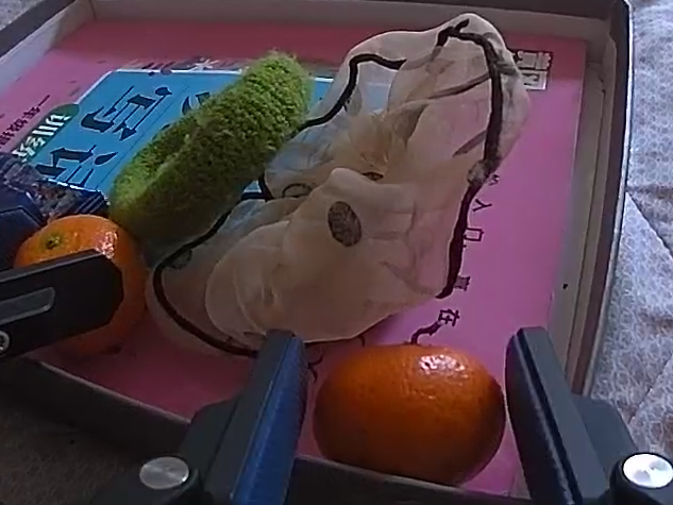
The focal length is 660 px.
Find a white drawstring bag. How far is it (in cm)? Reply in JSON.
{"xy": [355, 225], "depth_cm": 13.1}
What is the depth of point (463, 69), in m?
0.143
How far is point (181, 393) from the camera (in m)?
0.155
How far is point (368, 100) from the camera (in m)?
0.170
